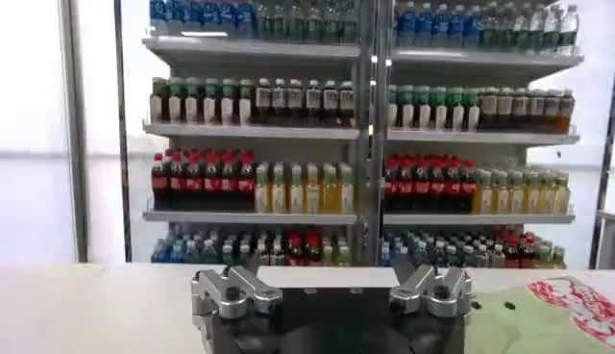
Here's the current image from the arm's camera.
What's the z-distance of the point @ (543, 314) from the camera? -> approx. 1.6 feet
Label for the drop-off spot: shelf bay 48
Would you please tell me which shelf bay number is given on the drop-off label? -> The label gives shelf bay 48.
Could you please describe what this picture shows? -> A robot's gripper is in front of a pale surface, with shelves full of bottled drinks in the background.
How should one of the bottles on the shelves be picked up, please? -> Grip its body gently and keep it upright.
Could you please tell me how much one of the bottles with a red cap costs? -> Sorry, the photo can't tell me that.
